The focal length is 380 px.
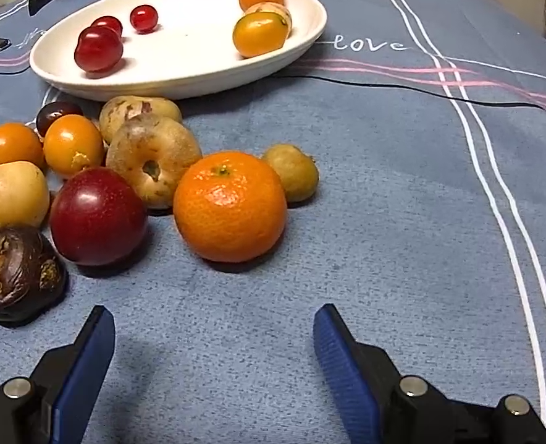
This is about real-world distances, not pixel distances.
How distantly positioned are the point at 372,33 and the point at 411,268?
250 millimetres

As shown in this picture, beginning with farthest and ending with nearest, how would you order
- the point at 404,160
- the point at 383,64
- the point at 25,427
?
the point at 383,64
the point at 404,160
the point at 25,427

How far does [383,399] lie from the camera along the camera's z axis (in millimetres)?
76

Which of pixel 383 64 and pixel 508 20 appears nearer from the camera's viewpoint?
pixel 383 64

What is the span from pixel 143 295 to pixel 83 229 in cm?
3.6

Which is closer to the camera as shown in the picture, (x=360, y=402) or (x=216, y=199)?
(x=360, y=402)

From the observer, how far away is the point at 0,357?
0.118 m

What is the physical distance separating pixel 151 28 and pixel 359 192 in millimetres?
264

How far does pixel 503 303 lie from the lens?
14.1cm

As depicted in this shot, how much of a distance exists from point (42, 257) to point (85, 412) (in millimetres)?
81

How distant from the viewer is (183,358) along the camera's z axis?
0.129 meters

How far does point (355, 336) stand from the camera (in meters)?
0.138

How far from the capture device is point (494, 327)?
13.4 centimetres

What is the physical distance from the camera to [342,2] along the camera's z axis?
0.373 meters

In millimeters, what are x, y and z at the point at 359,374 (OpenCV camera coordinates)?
(21, 36, 84)

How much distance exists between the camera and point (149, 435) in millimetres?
106

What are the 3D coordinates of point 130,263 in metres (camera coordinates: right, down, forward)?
(-0.062, 0.018, 0.156)

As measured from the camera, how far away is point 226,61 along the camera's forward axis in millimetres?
272

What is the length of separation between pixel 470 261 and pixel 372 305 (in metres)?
0.055

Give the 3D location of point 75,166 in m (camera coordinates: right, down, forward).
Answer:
(-0.100, -0.029, 0.175)

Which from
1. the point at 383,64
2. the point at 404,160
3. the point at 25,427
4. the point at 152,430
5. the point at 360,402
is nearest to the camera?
the point at 25,427

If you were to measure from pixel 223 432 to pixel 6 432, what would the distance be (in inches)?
2.89

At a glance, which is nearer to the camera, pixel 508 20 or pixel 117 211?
pixel 117 211
